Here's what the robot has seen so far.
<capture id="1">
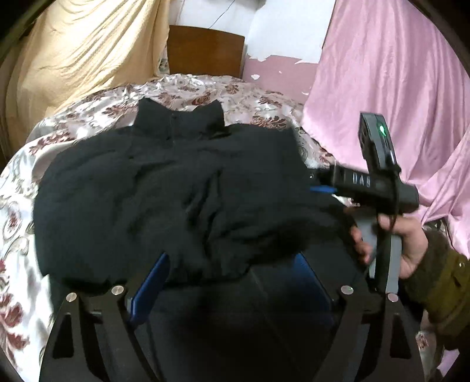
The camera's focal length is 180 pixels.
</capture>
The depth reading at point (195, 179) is 8 inches.
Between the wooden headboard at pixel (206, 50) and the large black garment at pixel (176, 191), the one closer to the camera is the large black garment.
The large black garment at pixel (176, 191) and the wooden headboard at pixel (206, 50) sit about 63 inches from each other.
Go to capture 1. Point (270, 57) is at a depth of 44 inches.
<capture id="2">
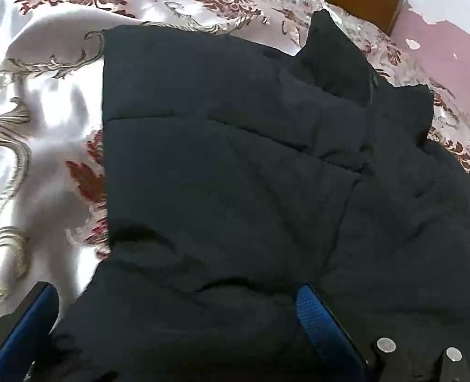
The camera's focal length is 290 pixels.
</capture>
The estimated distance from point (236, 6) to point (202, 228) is 19 inches.
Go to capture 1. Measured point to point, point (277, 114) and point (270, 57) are 37 inches apart.
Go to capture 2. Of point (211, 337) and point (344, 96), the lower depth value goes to point (211, 337).
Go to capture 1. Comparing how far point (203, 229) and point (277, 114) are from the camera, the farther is point (277, 114).
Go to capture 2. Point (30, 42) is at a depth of 7 inches.
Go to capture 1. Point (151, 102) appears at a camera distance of 13 inches.
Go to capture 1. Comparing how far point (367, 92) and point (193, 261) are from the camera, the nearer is point (193, 261).
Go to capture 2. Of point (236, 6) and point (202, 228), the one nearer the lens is point (202, 228).
